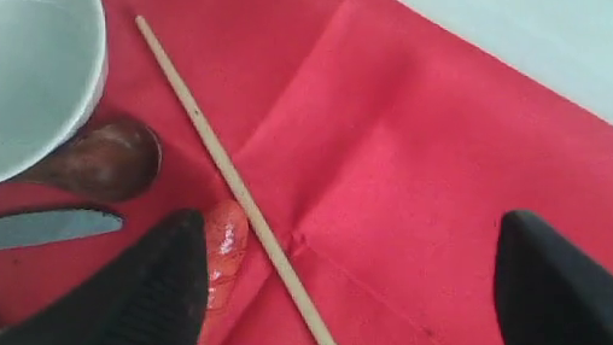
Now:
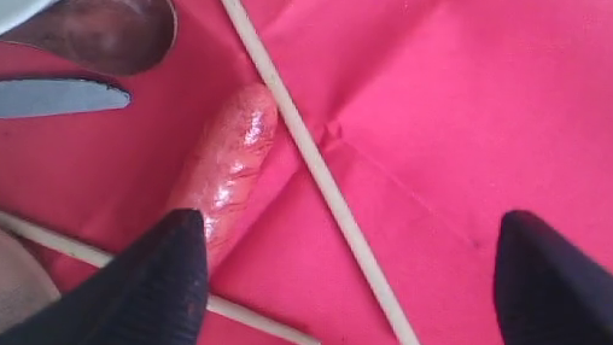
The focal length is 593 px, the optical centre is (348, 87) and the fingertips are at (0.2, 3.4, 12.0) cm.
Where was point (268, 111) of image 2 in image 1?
[239, 223]
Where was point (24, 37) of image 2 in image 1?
[34, 177]
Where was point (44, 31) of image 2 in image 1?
[50, 171]
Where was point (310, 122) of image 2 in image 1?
[278, 231]
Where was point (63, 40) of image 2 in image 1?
[66, 176]
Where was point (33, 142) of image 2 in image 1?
[39, 267]
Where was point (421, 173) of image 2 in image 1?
[376, 270]
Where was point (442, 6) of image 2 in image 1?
[380, 124]
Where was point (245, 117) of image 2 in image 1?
[219, 230]
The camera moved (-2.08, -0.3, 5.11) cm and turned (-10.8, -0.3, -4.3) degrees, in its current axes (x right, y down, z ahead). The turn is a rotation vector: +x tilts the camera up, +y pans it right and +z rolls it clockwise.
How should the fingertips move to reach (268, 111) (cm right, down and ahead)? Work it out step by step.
Match in image 1: (239, 223)
Lens distortion: small
Without the rotation = (239, 223) rotated by (10.8, 0.3, 4.3) degrees = (239, 101)
Parallax in x = 239 - 268 = -29 px
Pixels from centre = 239 - 348 = -109 px
Depth = (focal length * move right - pixels from centre * move ahead) / parallax = (593 * (-2.08) - (-109) * 5.11) / (-29) = (-1233.44 - (-556.99)) / (-29) = -676.45 / (-29) = 23.3 cm
Right of the camera = (x - centre x) * depth / focal length = (268 - 348) * 23.3 / 593 = -3.1 cm
Down from the camera = (y - centre y) * depth / focal length = (111 - 87) * 23.3 / 593 = 0.9 cm
From the fingertips = (right, down, depth) - fingertips = (-3.1, 0.9, 23.3) - (0.2, 3.4, 12.0) = (-3.3, -2.5, 11.3) cm
Between the fingers? no
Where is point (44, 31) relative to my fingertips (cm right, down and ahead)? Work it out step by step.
Match in image 1: (50, 171)
Lens distortion: small, but the point shifts too little to triangulate reliably
Depth by eye ~ 24.9 cm
Right of the camera = (x - centre x) * depth / focal length = (44 - 348) * 24.9 / 593 = -12.8 cm
Down from the camera = (y - centre y) * depth / focal length = (31 - 87) * 24.9 / 593 = -2.4 cm
From the fingertips = (right, down, depth) - fingertips = (-12.8, -2.4, 24.9) - (0.2, 3.4, 12.0) = (-13.0, -5.8, 12.9) cm
Between the fingers? no
